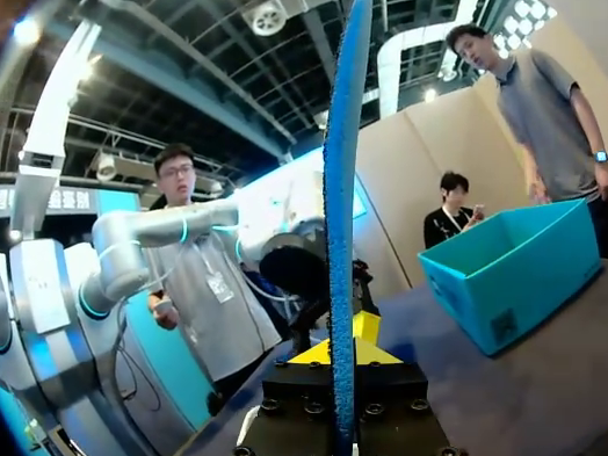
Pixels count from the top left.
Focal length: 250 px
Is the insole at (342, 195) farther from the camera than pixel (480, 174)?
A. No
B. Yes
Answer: A
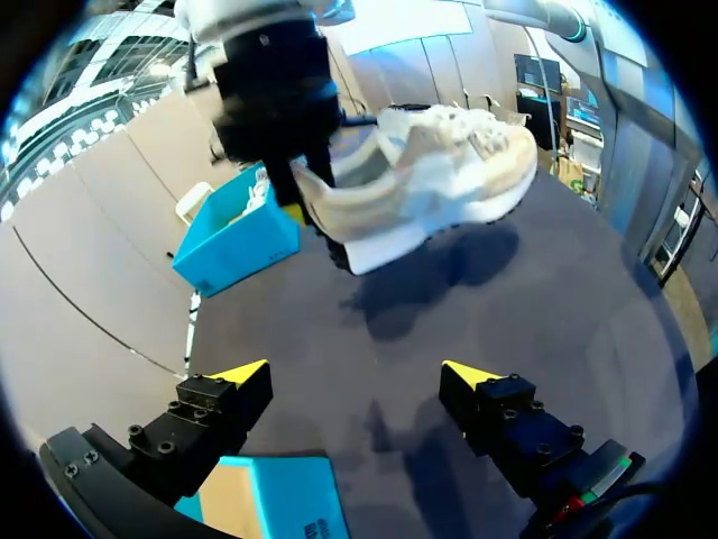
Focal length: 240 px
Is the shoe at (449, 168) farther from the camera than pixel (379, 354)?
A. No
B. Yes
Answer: A
